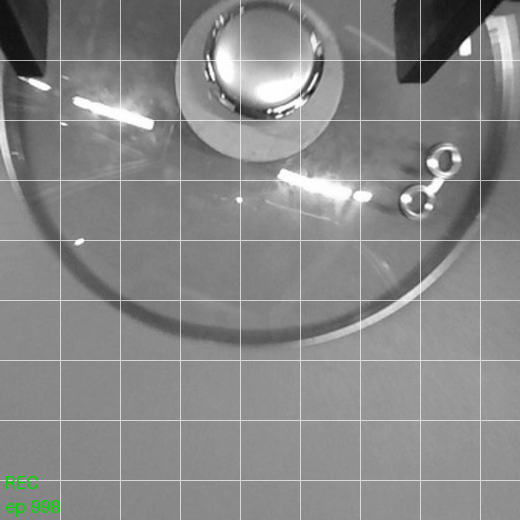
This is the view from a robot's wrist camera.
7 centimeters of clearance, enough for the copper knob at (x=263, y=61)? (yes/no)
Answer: Yes.
